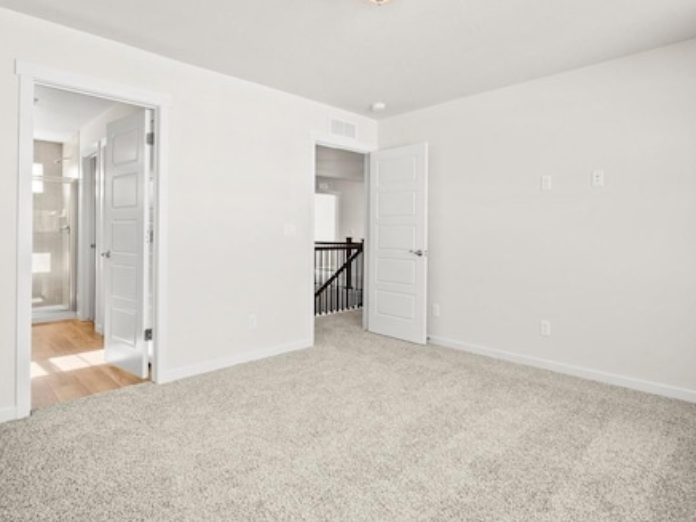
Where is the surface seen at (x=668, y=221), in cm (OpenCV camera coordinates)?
(229, -29, 284)

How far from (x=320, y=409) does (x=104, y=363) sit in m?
2.36

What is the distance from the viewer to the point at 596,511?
1690mm

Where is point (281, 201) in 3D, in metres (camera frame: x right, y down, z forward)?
(-0.61, -0.57, 4.19)

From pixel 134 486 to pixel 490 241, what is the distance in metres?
3.26

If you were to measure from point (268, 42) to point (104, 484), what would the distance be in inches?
110

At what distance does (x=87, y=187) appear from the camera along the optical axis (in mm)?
5900

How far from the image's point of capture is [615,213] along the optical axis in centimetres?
312

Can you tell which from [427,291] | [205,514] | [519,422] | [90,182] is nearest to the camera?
[205,514]

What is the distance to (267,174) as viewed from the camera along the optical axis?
4.07 meters

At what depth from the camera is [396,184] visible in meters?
4.68

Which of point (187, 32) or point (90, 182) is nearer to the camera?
point (187, 32)

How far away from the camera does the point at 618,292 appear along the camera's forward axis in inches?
123

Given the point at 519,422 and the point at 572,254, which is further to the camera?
the point at 572,254

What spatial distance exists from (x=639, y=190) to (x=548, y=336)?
1378mm

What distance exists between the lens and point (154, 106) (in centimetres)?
341

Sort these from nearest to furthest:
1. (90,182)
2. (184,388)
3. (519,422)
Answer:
(519,422) < (184,388) < (90,182)

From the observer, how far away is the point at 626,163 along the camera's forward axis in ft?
9.97

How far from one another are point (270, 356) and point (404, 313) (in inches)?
58.3

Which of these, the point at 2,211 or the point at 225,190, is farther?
the point at 225,190

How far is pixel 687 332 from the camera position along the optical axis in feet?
9.12

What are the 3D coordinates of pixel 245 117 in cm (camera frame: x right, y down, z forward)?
(-89, -128, 388)

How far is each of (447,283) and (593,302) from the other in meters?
1.44
